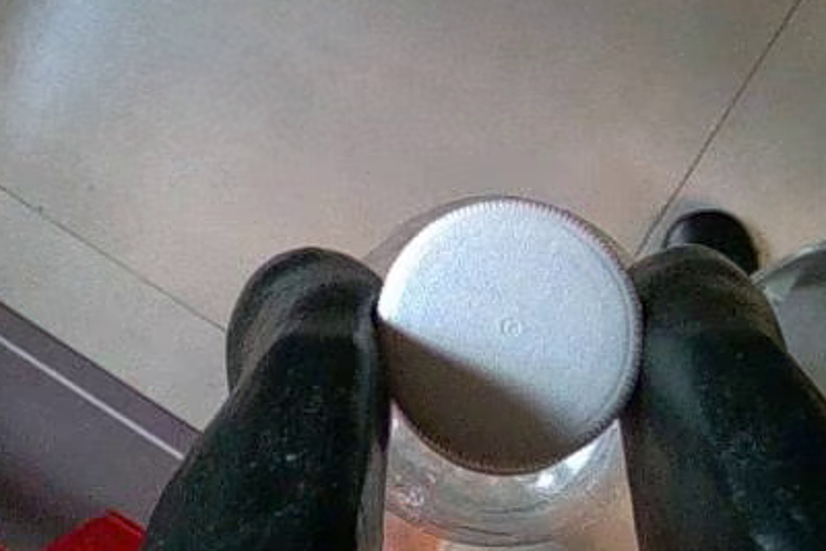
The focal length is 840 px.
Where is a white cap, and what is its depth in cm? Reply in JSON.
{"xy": [511, 320], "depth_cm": 8.5}
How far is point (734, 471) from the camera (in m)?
0.063
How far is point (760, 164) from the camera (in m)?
0.612
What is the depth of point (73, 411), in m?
0.752
